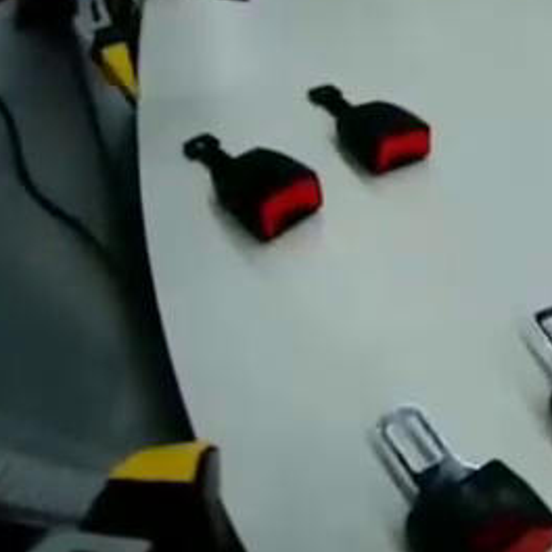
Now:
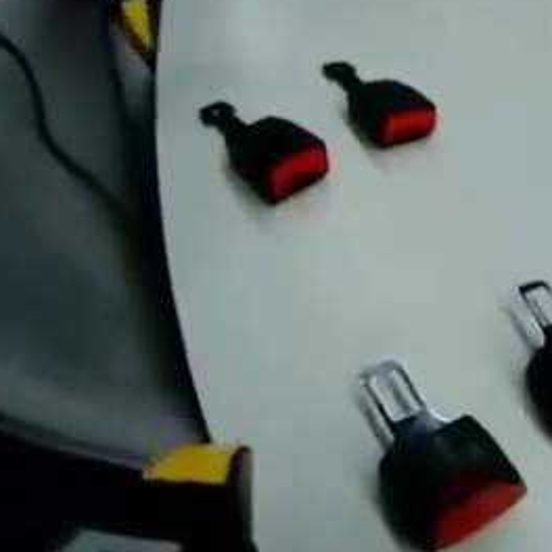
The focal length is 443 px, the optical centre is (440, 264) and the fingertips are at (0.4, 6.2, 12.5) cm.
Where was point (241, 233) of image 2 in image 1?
[234, 273]
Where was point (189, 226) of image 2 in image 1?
[179, 266]
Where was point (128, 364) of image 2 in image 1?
[128, 419]
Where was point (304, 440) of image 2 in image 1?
[324, 493]
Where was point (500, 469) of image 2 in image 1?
[535, 513]
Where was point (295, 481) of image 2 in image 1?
[321, 540]
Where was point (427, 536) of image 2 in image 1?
out of view
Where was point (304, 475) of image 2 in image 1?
[329, 533]
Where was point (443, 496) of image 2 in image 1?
[477, 547]
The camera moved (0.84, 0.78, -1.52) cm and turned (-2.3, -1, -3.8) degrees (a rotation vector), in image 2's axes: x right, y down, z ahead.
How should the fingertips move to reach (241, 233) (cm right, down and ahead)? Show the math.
Same point in image 1: (234, 273)
Lens distortion: too large to triangulate
Depth by eye ≈ 25.8 cm
Right of the camera ≈ -12.5 cm
Down from the camera ≈ -2.0 cm
From the fingertips = (right, down, depth) - fingertips = (-12.5, -2.0, 25.8) - (0.4, 6.2, 12.5) = (-12.9, -8.2, 13.3) cm
Would the fingertips close on that exact spot? no
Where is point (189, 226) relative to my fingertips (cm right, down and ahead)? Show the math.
Same point in image 1: (179, 266)
Lens distortion: too large to triangulate
Depth by eye ≈ 25.4 cm
Right of the camera ≈ -16.3 cm
Down from the camera ≈ -2.5 cm
From the fingertips = (right, down, depth) - fingertips = (-16.3, -2.5, 25.4) - (0.4, 6.2, 12.5) = (-16.7, -8.7, 12.9) cm
Would the fingertips close on that exact spot? no
